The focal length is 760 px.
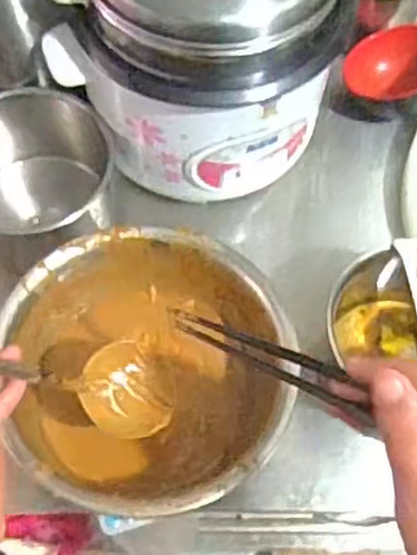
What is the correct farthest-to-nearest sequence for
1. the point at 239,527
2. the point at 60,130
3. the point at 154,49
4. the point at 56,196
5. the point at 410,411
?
1. the point at 239,527
2. the point at 56,196
3. the point at 60,130
4. the point at 154,49
5. the point at 410,411

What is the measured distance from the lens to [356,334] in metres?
0.723

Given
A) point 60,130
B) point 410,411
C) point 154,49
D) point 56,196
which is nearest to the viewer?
point 410,411

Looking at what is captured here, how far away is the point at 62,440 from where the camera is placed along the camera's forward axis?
0.629m

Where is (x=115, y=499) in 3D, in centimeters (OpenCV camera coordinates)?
(-6.6, 15.8, 53.6)

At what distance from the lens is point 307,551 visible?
4.014 ft

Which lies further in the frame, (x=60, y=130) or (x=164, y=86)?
(x=60, y=130)

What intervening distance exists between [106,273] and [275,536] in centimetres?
72.7

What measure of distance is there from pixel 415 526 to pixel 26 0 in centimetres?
54.3

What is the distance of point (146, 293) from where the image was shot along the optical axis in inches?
26.79

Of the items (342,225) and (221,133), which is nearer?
(221,133)

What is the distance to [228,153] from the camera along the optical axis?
0.674 meters

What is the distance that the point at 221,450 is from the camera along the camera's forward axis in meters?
0.652

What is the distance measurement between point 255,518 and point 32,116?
31.54 inches

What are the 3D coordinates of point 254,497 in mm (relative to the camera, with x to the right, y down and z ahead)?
(73, 352, 1221)

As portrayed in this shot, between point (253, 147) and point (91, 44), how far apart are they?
6.51 inches

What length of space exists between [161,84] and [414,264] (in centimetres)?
26.0

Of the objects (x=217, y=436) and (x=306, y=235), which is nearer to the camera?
(x=217, y=436)

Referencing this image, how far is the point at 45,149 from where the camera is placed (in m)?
0.705

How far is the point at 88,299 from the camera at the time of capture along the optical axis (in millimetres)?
673

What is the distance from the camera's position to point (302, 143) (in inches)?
28.68

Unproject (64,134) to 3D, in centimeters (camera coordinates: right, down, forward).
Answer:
(-13.2, -13.1, 68.6)
